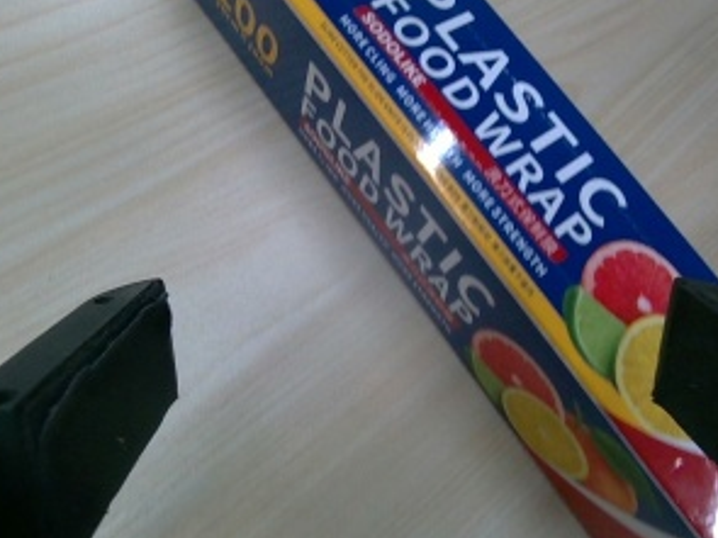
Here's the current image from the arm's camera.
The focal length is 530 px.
Question: Let me know the depth of the spot at pixel column 91, row 20. Tell me briefly.
Answer: 18.4 centimetres, roughly.

Question: Assess if the spot at pixel column 563, row 81 is at a larger distance from the camera than the spot at pixel column 125, row 339. (Y/N)
Answer: Y.

Question: Judging by depth only, is the spot at pixel column 441, row 215 nearer to the viewer than the spot at pixel column 57, row 188? (Y/N)
Answer: Y.

Question: The spot at pixel column 704, row 405 or the spot at pixel column 120, row 152: which one is farther away from the camera? Tell me briefly.
Answer: The more distant is the spot at pixel column 120, row 152.

